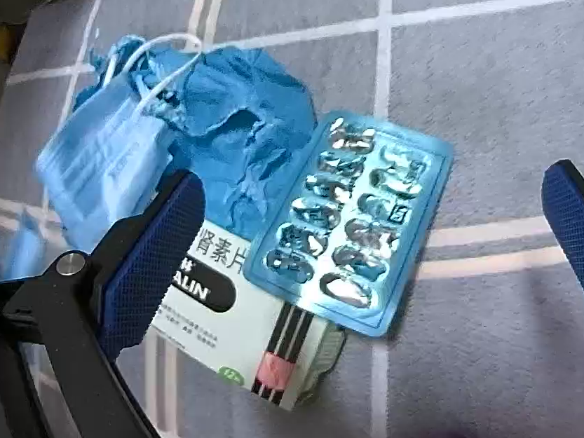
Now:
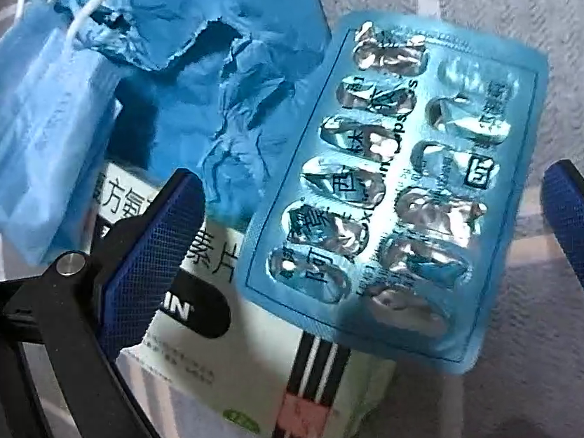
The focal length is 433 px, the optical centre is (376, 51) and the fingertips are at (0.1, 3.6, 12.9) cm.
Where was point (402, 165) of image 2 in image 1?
[351, 206]
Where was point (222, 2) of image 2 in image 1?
[248, 97]
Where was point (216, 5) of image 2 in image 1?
[245, 99]
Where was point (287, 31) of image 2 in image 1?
[289, 120]
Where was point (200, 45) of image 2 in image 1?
[230, 123]
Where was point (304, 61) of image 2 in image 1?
[298, 140]
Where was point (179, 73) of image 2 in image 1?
[213, 140]
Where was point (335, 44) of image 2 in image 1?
[318, 131]
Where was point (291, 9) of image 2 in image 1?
[293, 105]
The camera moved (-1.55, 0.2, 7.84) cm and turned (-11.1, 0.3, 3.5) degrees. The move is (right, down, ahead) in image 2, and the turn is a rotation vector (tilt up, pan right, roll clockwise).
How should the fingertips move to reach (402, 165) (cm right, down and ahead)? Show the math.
Match in image 1: (351, 206)
Lens distortion: too large to triangulate
Estimated depth ≈ 10.9 cm
Right of the camera = (x - centre x) × depth / focal length = (402 - 376) × 10.9 / 433 = 0.7 cm
Down from the camera = (y - centre y) × depth / focal length = (165 - 51) × 10.9 / 433 = 2.9 cm
Offset = (right, down, depth) - fingertips = (0.7, 2.9, 10.9) - (0.1, 3.6, 12.9) = (0.6, -0.7, -2.0) cm
Between the fingers? maybe
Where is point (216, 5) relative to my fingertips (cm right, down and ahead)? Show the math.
Match in image 1: (245, 99)
Lens distortion: small
With the camera's turn undone = (245, 99) rotated by (11.1, -0.3, -3.5) degrees = (244, 23)
Parallax in x = 244 - 216 = 28 px
Pixels from centre = 244 - 376 = -132 px
Depth = (focal length × move right - pixels from centre × move ahead) / parallax = (433 × (-1.55) - (-132) × 7.84) / 28 = (-671.15 - (-1034.88)) / 28 = 363.73 / 28 = 13.0 cm
Right of the camera ≈ -5.1 cm
Down from the camera ≈ -1.4 cm
Offset = (right, down, depth) - fingertips = (-5.1, -1.4, 13.0) - (0.1, 3.6, 12.9) = (-5.2, -5.0, 0.1) cm
Between the fingers? no
